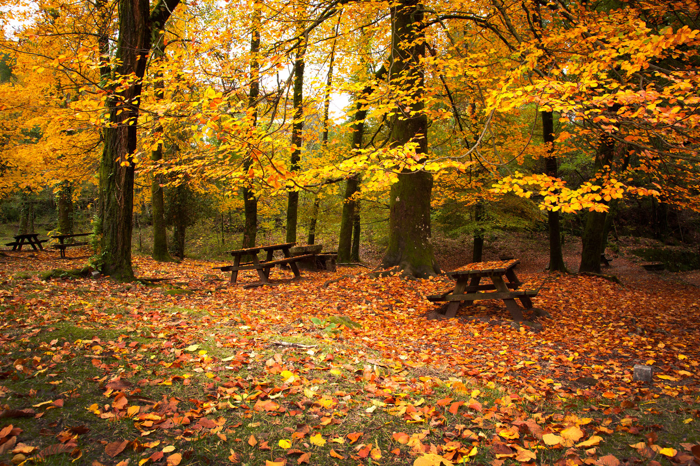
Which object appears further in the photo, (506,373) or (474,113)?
(474,113)

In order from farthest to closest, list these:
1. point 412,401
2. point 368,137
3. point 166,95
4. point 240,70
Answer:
point 368,137
point 166,95
point 240,70
point 412,401

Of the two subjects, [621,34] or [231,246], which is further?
[231,246]

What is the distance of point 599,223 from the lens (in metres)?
10.4

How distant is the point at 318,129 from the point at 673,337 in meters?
8.38

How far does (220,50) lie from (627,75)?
591cm

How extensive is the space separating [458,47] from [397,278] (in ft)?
18.0

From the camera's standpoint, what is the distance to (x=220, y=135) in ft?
11.3

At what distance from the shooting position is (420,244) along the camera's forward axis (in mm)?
8266

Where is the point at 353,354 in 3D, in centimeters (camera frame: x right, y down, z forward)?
(3, 127, 381)

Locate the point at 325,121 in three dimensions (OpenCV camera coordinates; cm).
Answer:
(-46, -208, 675)

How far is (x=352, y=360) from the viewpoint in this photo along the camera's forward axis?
360 cm

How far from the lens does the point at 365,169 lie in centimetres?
437

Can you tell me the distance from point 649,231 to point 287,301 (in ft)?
76.2

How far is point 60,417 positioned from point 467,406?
2686 millimetres

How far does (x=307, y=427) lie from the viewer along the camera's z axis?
234 centimetres

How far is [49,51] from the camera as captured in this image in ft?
36.7

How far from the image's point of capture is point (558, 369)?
3.99 meters

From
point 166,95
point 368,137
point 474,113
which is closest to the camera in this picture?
point 166,95

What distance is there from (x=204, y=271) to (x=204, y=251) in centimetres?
927

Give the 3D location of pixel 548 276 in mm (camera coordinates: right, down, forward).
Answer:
(5488, 1209, 10078)

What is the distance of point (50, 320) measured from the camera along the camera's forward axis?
12.5 feet

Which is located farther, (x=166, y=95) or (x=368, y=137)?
(x=368, y=137)
